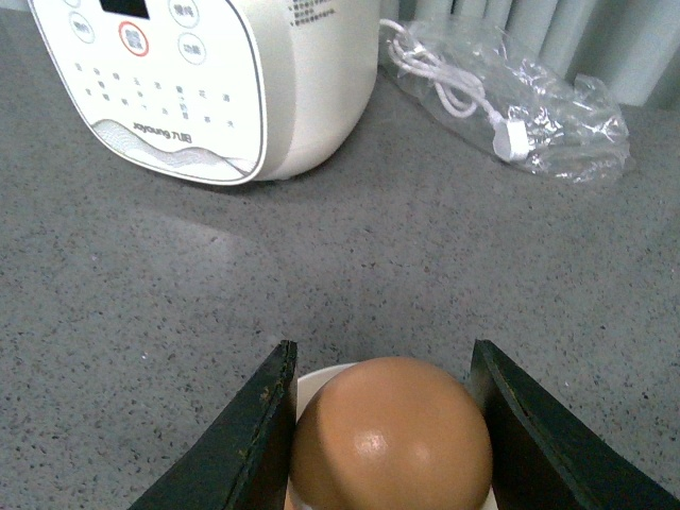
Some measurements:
The spot at (x=437, y=202) lies at roughly 32.4 centimetres from the camera.
In this image, the depth of the spot at (x=56, y=463) is roughly 19.2 centimetres.
The spot at (x=4, y=380) is at a depth of 21.8 centimetres.
Relative to the camera, the spot at (x=286, y=116) sits at a depth of 25.9 centimetres.
From where the picture was taken, the spot at (x=268, y=372) is about 8.6 centimetres away.
The camera depth at the spot at (x=68, y=55) is 25.9 centimetres.
